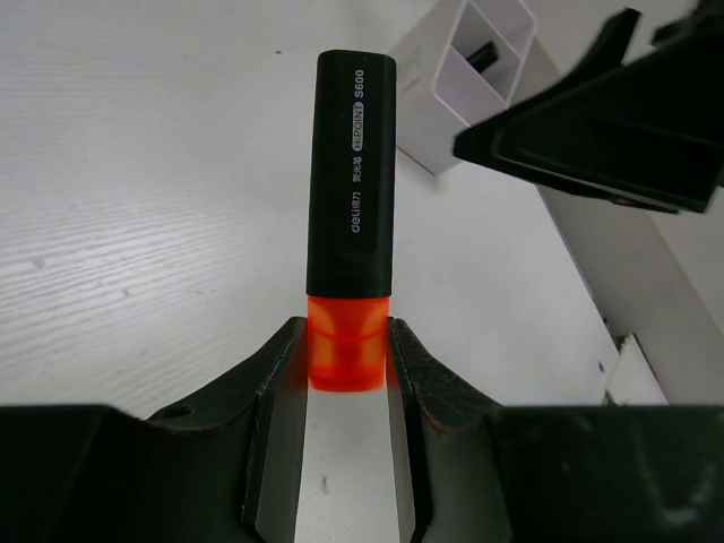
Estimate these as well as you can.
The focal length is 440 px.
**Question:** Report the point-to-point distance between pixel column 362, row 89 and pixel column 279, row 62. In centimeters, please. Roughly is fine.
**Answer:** 29 centimeters

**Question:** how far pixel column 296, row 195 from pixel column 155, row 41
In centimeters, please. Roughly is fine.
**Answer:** 14 centimeters

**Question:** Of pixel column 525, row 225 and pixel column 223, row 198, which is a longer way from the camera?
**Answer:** Pixel column 525, row 225

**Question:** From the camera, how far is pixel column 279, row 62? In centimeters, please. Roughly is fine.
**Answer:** 38 centimeters

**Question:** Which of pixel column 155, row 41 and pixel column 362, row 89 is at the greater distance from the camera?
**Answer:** Pixel column 155, row 41

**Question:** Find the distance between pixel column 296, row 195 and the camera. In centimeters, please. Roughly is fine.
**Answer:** 34 centimeters

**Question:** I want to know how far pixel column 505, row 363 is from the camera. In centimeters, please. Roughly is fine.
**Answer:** 46 centimeters

